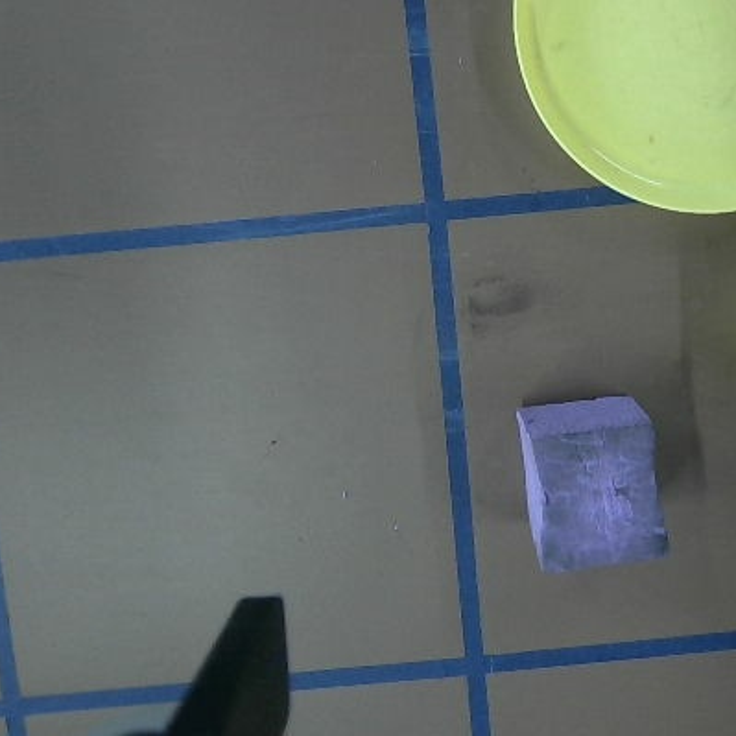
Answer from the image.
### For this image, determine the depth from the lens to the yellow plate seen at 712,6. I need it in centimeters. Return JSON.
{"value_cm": 41.4}

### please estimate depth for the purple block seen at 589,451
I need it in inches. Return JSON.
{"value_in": 14.9}

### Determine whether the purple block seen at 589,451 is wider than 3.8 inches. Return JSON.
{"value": false}

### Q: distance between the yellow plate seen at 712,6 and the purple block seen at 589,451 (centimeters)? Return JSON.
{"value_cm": 22.2}

